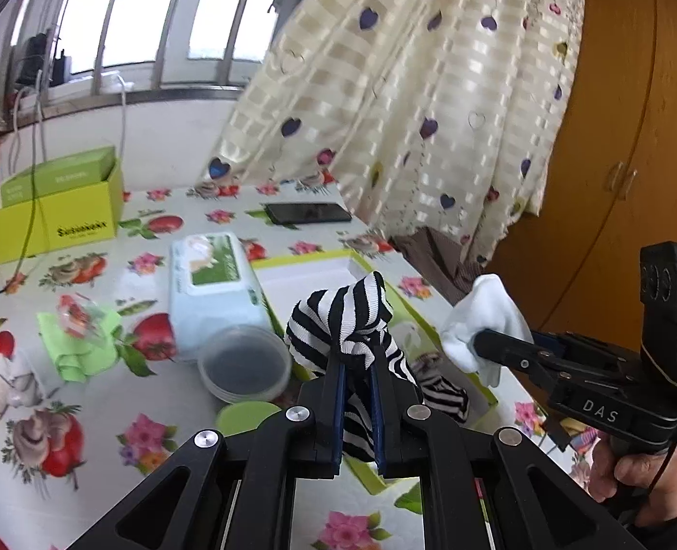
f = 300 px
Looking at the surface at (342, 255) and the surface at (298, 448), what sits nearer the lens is the surface at (298, 448).
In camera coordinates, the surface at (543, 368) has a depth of 12.8 cm.
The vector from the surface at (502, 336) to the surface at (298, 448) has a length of 14.8 cm.
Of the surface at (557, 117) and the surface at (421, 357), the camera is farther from the surface at (557, 117).
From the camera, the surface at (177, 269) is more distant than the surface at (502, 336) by 10.2 cm.
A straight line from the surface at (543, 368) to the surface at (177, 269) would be 31.0 cm long.
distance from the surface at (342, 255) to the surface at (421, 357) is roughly 20.5 cm
